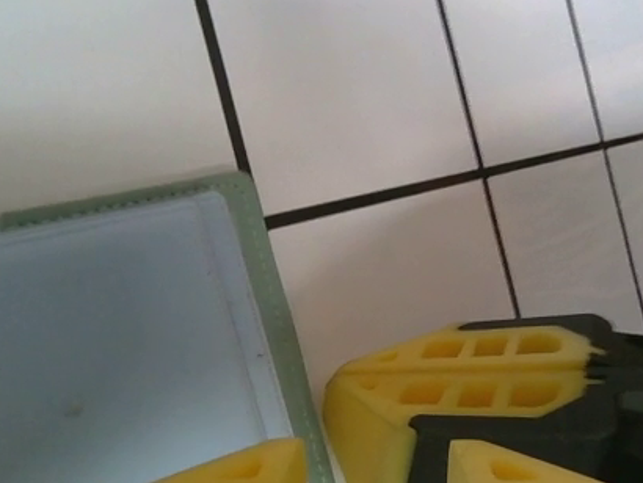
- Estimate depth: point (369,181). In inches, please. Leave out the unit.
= 7.4
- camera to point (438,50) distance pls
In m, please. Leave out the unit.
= 0.218
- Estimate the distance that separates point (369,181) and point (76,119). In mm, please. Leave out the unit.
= 85
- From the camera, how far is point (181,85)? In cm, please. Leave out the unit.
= 15.4
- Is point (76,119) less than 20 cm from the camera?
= Yep.
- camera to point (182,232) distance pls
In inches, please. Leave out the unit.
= 5.7
